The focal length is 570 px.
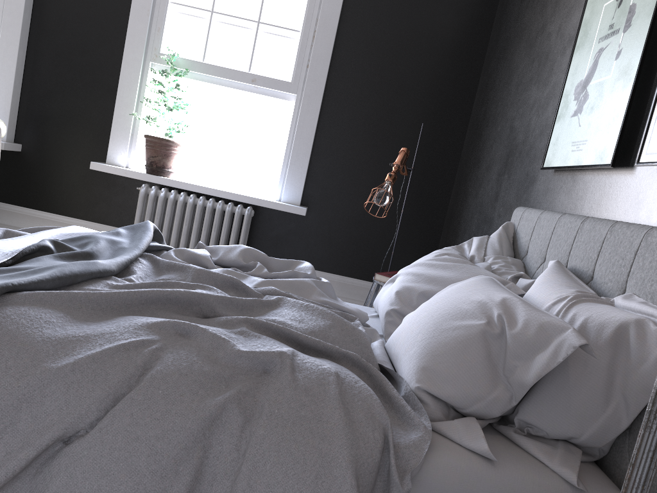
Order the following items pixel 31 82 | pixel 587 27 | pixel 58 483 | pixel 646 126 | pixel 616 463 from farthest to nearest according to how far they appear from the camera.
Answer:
pixel 31 82
pixel 587 27
pixel 646 126
pixel 616 463
pixel 58 483

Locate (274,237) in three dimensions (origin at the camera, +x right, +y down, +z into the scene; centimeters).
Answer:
(-53, -19, 551)

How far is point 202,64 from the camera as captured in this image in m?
5.18

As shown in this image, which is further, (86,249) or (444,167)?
(444,167)

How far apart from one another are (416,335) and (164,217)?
392cm

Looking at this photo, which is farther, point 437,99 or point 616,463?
point 437,99

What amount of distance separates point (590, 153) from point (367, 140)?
118 inches

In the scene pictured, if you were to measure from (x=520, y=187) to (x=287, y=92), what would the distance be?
99.9 inches

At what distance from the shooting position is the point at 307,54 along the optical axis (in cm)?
517

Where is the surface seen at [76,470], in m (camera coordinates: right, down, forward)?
(-0.60, 0.50, 1.35)

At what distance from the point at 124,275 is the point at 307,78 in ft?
11.1

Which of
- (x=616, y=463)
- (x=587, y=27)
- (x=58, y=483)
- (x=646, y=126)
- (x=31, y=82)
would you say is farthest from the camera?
(x=31, y=82)

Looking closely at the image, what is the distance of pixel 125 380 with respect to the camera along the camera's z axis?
1477 millimetres

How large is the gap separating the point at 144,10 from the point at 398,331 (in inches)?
171

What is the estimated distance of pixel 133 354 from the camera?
60.9 inches

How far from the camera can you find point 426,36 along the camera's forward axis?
5251mm

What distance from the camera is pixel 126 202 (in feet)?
17.9

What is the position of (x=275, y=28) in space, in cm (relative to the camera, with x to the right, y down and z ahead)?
(-48, -208, 516)

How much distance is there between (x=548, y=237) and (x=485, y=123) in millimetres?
2468

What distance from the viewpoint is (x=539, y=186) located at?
3241 mm

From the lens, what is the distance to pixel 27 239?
7.93ft

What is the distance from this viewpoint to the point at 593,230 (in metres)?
2.16

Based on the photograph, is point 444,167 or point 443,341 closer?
point 443,341
